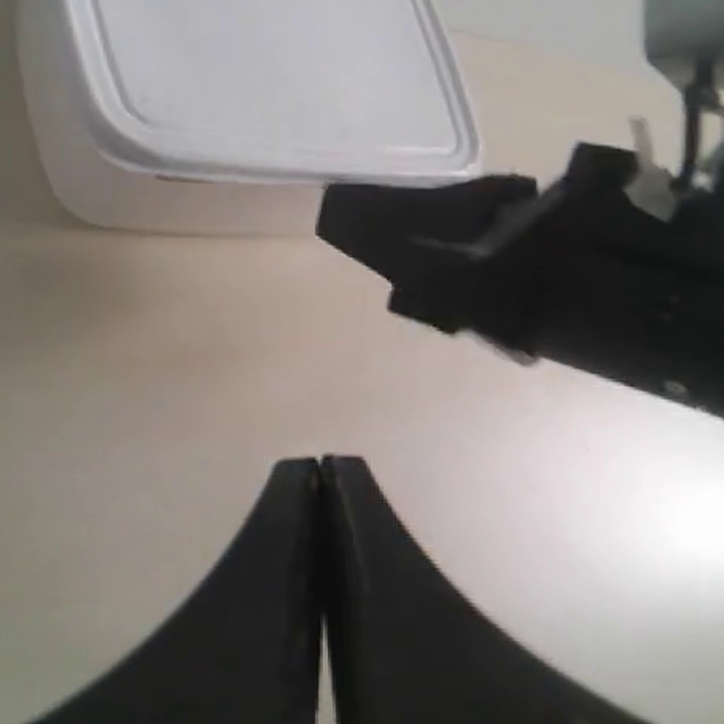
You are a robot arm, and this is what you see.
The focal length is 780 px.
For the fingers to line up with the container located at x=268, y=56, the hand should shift 1.9 cm left.
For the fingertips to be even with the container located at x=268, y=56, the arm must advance 22.1 cm.
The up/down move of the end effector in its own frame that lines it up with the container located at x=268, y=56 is 5.6 cm up.
